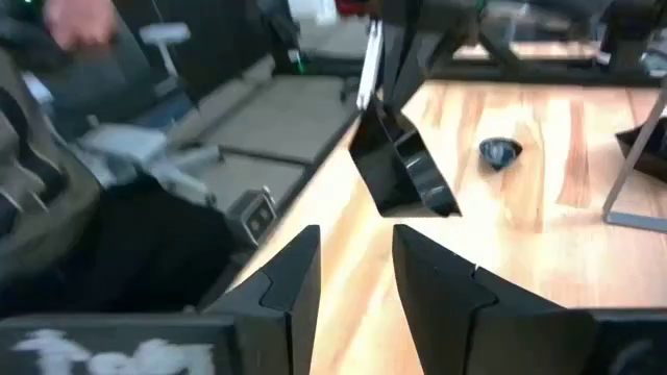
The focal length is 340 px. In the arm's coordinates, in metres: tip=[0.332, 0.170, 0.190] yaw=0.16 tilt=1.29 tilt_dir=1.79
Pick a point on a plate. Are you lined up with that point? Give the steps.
Plate: pixel (406, 177)
Where the gripper would land if lowered vertically: below the image
Offset right in the image ≈ 0.026 m
Offset up in the image ≈ 0.087 m
Image right, in the arm's axes = (cos(yaw), sin(yaw)) = (cos(0.16), sin(0.16)) = (0.987, 0.159)
Image up, in the arm's axes = (-sin(yaw), cos(yaw)) = (-0.159, 0.987)
Move = offset right · image right + offset up · image up = 0.026 · (0.987, 0.159) + 0.087 · (-0.159, 0.987) = (0.012, 0.090) m
Target = tip + move = (0.332, 0.170) + (0.012, 0.090) = (0.344, 0.260) m
Length of the move = √(0.012² + 0.090²) = 0.091 m
Lined up (within 0.02 m)? 0.091 ≥ 0.02, so no
